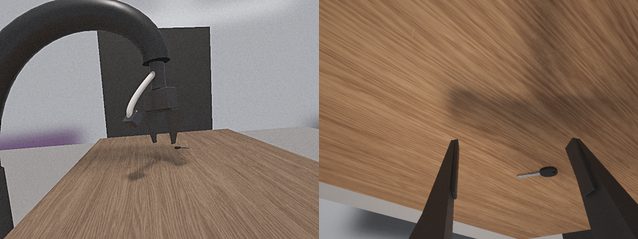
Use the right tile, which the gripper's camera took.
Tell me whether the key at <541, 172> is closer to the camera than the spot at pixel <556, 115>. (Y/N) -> N
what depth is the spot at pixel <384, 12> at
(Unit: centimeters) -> 11.5
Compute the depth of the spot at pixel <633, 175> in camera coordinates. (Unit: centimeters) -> 23.0
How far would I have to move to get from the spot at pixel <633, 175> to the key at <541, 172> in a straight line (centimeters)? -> 11.2
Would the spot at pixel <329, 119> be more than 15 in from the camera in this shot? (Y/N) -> N
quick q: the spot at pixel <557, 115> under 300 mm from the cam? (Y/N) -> Y
